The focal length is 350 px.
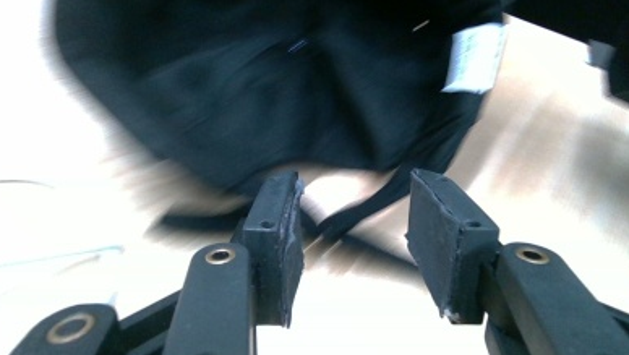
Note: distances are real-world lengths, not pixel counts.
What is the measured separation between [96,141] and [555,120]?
0.31 meters

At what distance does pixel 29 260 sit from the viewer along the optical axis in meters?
0.16

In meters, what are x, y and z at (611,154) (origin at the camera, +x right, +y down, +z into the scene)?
(0.204, -0.016, 0.237)

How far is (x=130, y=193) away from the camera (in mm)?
190

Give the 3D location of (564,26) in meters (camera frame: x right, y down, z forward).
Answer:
(0.258, -0.155, 0.356)

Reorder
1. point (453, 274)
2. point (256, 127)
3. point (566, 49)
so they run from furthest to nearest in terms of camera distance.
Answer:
point (566, 49) → point (256, 127) → point (453, 274)

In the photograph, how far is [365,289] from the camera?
0.540 ft

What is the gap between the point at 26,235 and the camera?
6.74 inches

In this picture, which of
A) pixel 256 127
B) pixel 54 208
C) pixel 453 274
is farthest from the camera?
pixel 256 127

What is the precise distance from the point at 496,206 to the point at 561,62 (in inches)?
7.86

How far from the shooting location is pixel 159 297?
0.16m

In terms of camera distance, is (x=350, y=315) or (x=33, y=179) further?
(x=33, y=179)

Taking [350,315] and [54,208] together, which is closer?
[350,315]

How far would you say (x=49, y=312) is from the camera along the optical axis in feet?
0.49

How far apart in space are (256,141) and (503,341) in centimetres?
17.5

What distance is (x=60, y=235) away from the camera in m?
0.17

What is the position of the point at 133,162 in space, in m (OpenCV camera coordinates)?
(-0.104, -0.008, 0.204)

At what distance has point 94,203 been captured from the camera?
0.606 feet

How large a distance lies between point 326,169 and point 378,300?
82mm

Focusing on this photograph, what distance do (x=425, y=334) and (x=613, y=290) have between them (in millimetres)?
104

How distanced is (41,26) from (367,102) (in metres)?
0.28

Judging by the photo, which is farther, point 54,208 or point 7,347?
point 54,208

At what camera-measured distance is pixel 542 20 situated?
0.36m
